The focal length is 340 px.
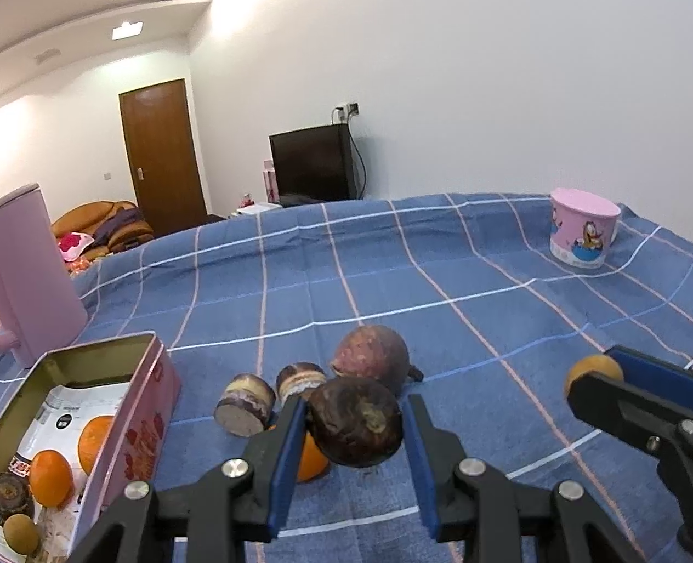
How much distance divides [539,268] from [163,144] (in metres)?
4.454

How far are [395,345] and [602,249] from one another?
346 millimetres

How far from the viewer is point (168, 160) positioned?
3.665 meters

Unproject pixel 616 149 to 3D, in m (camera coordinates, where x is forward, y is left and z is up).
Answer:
(0.711, -0.804, 0.433)

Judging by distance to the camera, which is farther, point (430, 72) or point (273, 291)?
point (430, 72)

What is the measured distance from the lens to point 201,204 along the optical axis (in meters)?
4.149

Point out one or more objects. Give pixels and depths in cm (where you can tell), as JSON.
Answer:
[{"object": "open pink tin", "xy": [139, 427], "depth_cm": 16.2}, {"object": "pink kettle", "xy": [16, 279]}, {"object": "pink cartoon mug", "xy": [583, 235], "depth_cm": 34.0}, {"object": "dark wrinkled passion fruit", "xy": [356, 422], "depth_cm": 10.4}, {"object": "larger purple fruit", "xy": [370, 353], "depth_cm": 19.0}]

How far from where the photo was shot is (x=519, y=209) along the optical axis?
439mm

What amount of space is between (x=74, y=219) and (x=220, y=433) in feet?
12.973

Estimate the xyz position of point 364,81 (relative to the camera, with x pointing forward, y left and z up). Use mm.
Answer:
(1477, -83, 1013)

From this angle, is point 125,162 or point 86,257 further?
point 125,162

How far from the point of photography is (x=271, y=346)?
0.899ft

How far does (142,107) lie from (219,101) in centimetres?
127.8

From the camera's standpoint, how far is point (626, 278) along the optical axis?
1.049 ft

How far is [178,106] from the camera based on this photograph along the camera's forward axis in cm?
351.1

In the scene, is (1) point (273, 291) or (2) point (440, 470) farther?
(1) point (273, 291)

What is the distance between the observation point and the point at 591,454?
0.136 m

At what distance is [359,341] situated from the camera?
19.8 centimetres
